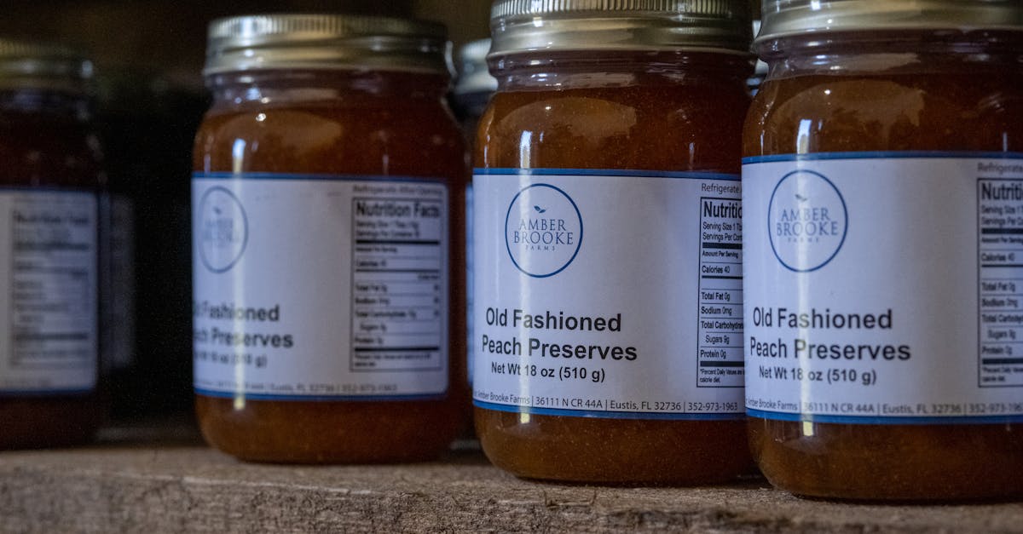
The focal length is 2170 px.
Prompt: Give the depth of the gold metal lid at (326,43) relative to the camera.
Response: 644 mm.

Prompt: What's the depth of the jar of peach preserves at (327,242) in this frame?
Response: 631 mm.

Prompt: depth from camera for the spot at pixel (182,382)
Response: 802 mm.

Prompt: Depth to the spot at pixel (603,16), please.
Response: 575 mm.

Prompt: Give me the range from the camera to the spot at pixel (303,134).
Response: 633 mm.

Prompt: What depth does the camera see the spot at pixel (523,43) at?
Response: 587 mm.

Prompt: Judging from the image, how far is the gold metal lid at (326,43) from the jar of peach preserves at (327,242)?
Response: 61 mm.

